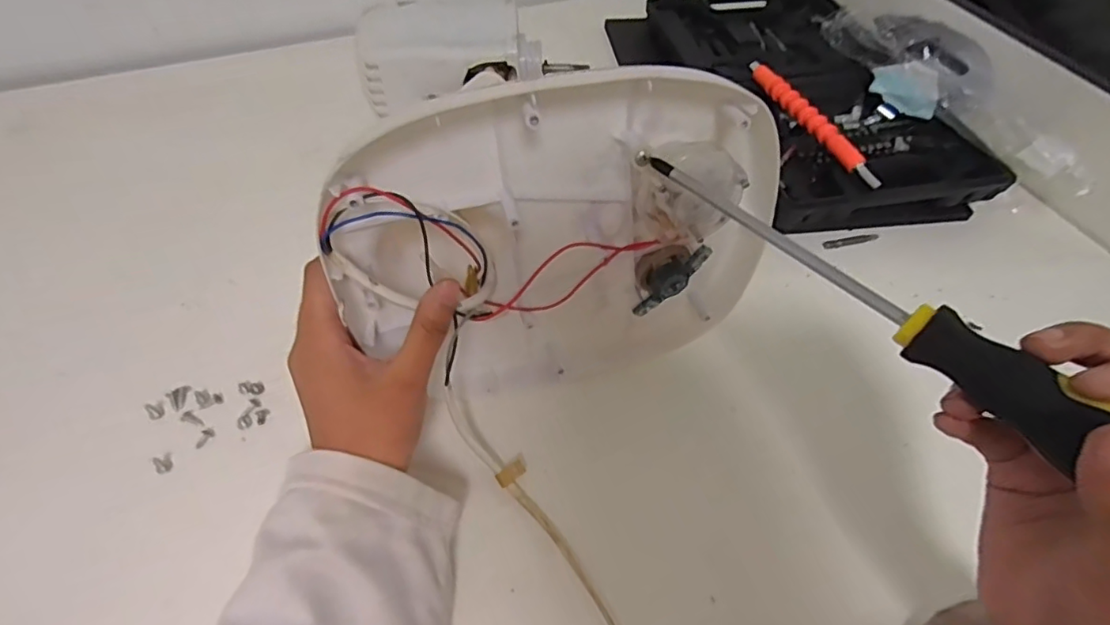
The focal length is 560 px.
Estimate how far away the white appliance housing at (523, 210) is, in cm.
30.1
